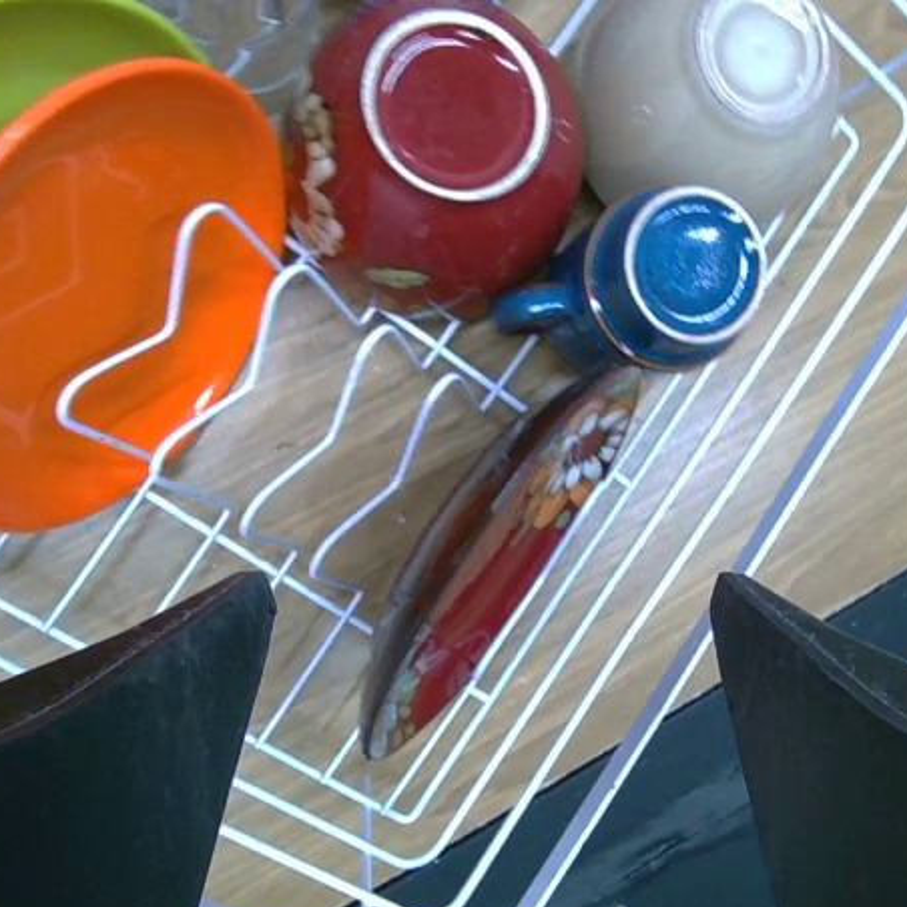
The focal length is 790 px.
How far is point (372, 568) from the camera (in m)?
0.338
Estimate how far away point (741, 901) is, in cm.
40.2
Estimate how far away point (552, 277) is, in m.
0.288
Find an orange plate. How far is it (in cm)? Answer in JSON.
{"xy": [39, 275], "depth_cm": 20.4}
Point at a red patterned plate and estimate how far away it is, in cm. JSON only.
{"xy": [470, 611], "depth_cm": 26.8}
